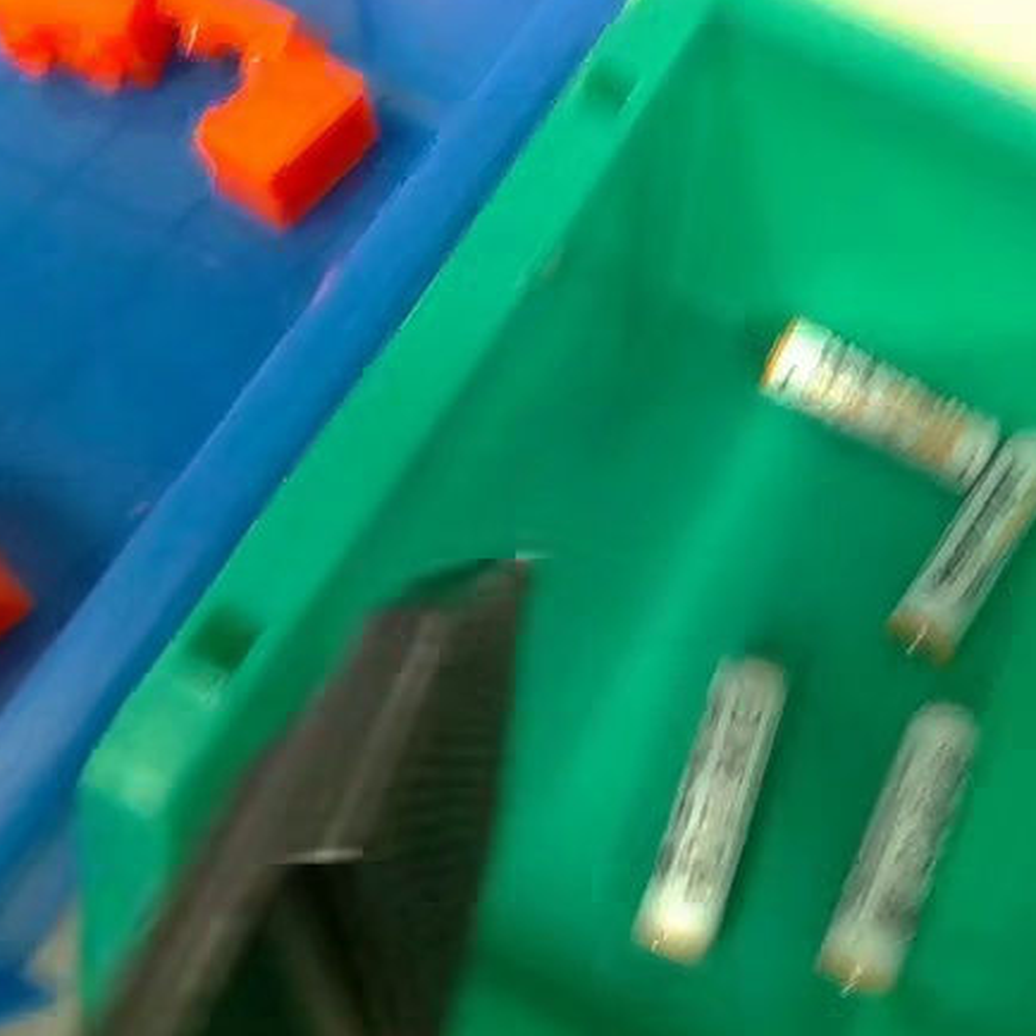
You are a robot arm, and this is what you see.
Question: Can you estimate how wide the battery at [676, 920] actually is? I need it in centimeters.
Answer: 1.5 cm.

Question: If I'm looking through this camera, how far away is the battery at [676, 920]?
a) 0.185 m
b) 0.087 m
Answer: a)

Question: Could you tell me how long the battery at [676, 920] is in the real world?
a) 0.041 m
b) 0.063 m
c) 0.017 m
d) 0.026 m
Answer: b)

